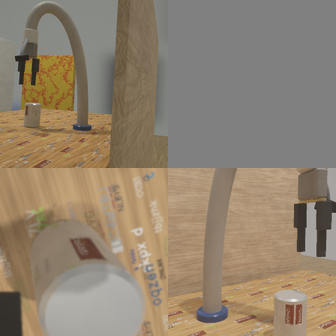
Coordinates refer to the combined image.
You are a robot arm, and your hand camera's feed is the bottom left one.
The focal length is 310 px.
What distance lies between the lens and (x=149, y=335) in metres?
0.380

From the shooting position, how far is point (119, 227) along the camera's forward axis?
324 mm

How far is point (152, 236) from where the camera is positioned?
0.336 m

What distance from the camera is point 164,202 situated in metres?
0.324

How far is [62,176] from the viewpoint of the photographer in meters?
0.293

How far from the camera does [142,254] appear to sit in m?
0.341

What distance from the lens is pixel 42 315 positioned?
21.7cm

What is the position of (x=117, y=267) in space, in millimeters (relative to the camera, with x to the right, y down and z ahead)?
(21, 10, 218)

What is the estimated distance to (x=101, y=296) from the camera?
0.719 feet

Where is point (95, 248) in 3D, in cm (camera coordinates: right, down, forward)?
(0.8, -0.3, 24.1)

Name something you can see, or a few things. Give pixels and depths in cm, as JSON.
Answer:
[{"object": "can", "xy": [84, 291], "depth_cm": 21.5}]
